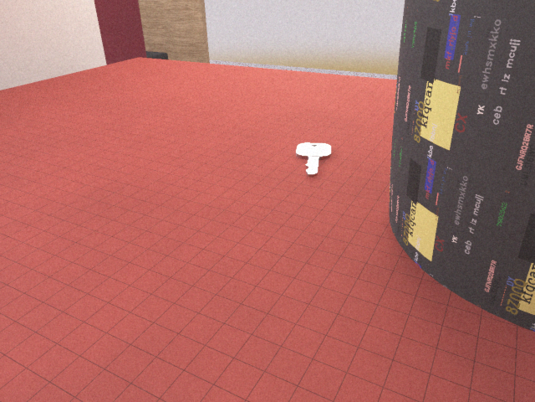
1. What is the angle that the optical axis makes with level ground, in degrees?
~28 degrees.
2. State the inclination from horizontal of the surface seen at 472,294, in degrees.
~85 degrees.
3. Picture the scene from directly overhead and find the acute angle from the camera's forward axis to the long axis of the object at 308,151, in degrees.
~9 degrees.
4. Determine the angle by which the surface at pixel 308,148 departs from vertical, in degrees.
~89 degrees.
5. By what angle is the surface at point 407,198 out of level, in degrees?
~86 degrees.
